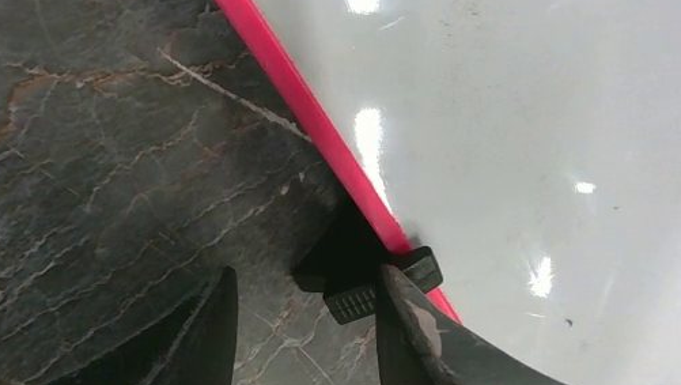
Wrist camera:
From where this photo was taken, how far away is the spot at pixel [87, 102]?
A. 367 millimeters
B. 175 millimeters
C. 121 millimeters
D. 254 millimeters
C
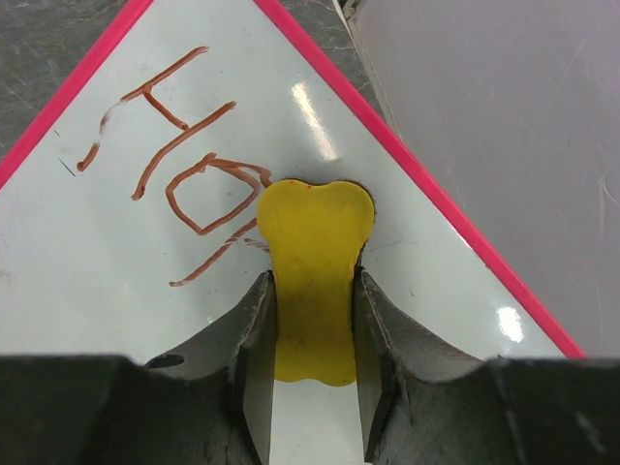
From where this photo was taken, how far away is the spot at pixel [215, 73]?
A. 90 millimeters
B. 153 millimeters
B
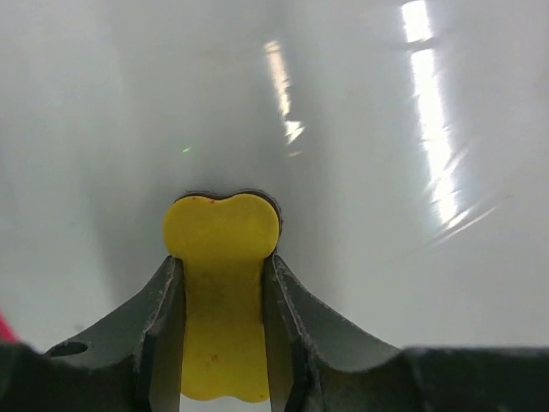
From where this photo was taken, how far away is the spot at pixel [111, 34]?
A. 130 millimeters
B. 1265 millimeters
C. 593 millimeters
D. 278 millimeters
A
